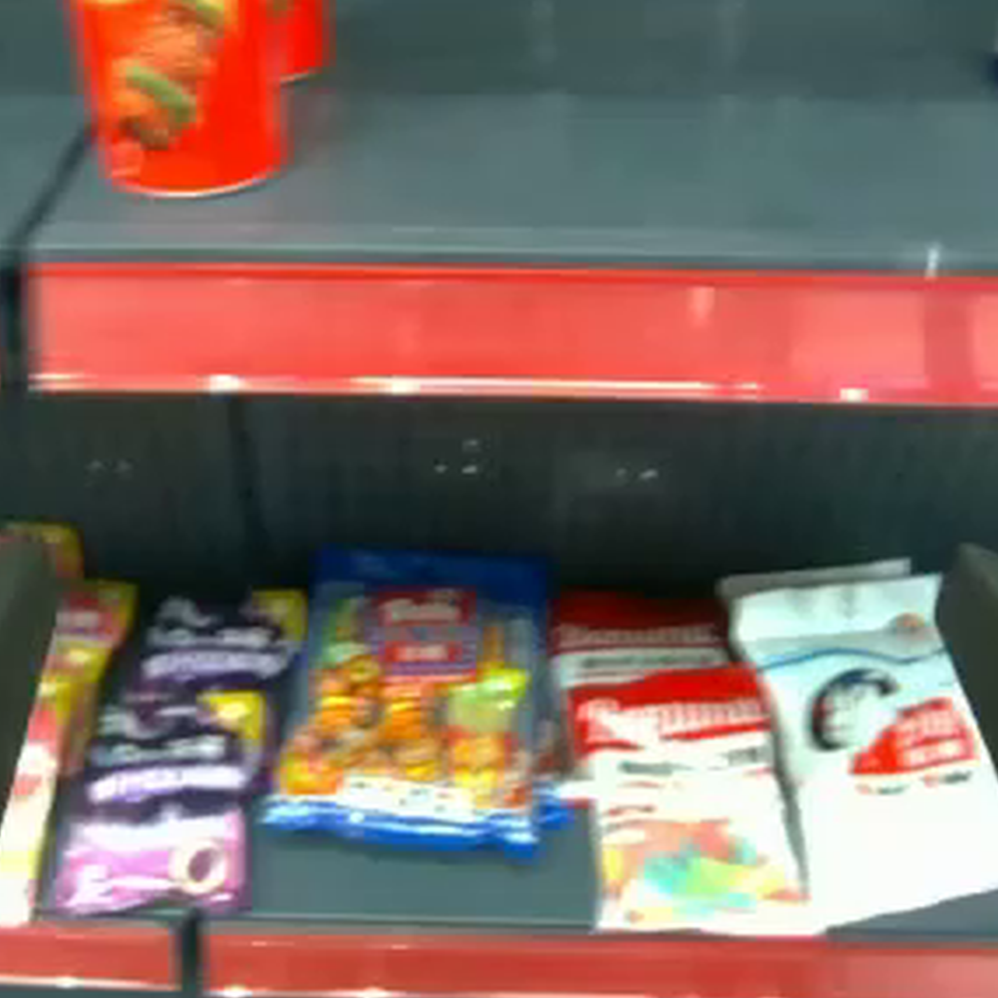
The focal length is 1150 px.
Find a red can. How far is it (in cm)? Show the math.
Position in the image: (190, 85)
Edges: (88, 92), (276, 81)
Size in the image = sqrt((276 - 88)**2 + (92 - 81)**2) = 188 px
Real size ~ 6.4 cm
Depth = focal length * real size / size in the image = 1150 * 6.4 / 188 = 39.1 cm
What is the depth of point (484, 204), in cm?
38.7
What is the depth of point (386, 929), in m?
0.653
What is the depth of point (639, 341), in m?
0.365
